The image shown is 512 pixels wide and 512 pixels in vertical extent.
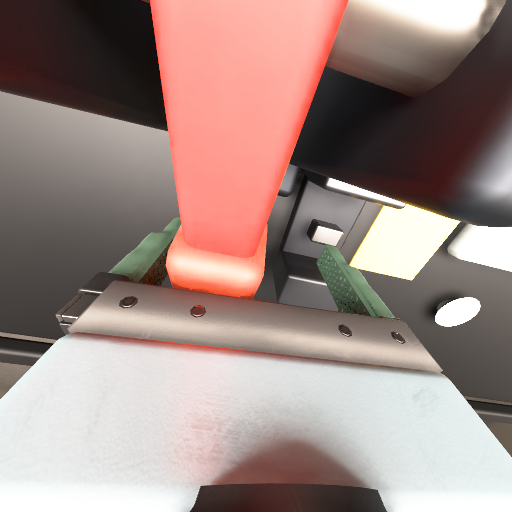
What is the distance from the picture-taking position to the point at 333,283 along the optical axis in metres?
0.131

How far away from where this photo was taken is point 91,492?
27mm

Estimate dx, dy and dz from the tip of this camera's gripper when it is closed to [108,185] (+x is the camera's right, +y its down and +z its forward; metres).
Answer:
(-0.163, -0.066, 0.049)

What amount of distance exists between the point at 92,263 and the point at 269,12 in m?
0.323

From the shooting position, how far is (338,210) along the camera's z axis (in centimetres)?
19.5

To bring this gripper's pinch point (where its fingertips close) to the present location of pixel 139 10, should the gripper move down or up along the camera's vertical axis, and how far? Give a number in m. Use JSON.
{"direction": "up", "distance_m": 0.053}

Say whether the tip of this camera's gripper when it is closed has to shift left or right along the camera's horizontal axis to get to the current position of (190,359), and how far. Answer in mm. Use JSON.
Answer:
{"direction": "left", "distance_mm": 17}

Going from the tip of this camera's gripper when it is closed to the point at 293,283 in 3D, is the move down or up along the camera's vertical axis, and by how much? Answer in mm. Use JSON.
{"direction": "down", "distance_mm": 38}

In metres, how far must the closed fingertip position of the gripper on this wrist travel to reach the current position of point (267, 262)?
0.101

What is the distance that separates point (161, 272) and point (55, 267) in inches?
10.60

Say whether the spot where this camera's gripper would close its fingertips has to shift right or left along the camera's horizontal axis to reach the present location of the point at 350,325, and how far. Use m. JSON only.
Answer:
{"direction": "right", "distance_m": 0.033}

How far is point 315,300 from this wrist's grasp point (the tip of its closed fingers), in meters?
0.093

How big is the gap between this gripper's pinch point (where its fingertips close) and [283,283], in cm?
5.7

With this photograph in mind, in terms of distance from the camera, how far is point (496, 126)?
0.022 meters

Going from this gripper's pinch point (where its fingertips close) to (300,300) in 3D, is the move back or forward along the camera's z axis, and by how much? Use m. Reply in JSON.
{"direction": "forward", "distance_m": 0.039}

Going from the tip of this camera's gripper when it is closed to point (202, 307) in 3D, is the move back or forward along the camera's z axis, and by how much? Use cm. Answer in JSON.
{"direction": "back", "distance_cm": 9.3}

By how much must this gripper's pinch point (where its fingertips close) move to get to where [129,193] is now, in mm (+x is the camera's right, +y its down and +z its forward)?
(-143, -59, 53)

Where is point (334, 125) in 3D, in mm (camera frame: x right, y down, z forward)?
(30, -49, 69)

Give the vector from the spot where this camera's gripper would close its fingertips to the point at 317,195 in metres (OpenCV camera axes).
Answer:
(0.062, -0.051, 0.035)

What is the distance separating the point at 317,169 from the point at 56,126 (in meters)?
0.252
